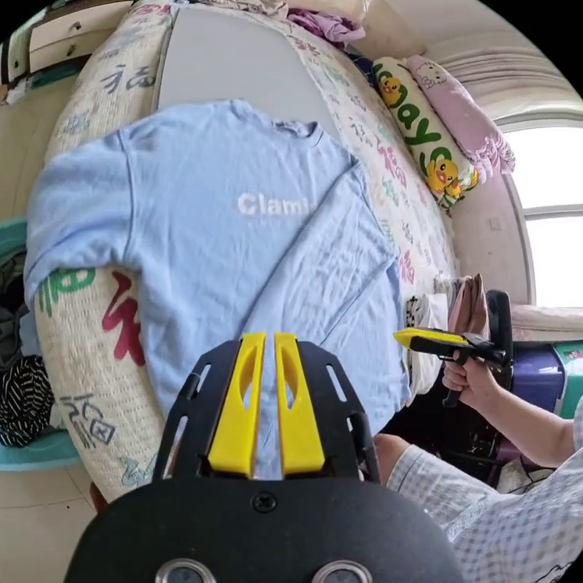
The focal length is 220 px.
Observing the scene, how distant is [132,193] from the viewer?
0.26m

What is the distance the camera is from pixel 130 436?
8.17 inches

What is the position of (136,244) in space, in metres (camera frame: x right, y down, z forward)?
(-0.207, -0.073, 0.251)

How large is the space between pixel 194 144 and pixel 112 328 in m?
0.33

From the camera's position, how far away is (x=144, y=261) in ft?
0.79

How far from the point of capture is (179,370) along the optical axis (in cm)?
26.0

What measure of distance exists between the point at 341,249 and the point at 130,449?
556 millimetres

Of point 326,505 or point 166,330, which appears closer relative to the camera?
point 326,505

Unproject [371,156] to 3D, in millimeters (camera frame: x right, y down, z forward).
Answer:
(324, -546, 774)

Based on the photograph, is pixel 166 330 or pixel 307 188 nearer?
pixel 166 330

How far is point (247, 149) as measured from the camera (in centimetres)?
39.0

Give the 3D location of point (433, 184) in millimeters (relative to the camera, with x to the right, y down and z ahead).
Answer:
(978, -767, 1270)

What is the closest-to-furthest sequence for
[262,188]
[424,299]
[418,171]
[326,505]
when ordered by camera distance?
[326,505] → [262,188] → [424,299] → [418,171]

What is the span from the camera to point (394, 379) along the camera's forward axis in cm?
61.0

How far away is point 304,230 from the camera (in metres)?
0.44

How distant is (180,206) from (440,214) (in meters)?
1.81

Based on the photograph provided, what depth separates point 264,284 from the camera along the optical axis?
0.37 meters

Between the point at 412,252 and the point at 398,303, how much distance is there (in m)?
0.30

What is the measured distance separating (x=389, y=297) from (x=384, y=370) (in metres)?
0.22

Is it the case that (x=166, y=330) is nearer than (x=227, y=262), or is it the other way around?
(x=166, y=330)

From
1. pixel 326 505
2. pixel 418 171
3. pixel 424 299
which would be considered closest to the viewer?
pixel 326 505

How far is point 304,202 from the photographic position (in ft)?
1.50

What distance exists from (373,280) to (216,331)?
42.8 cm
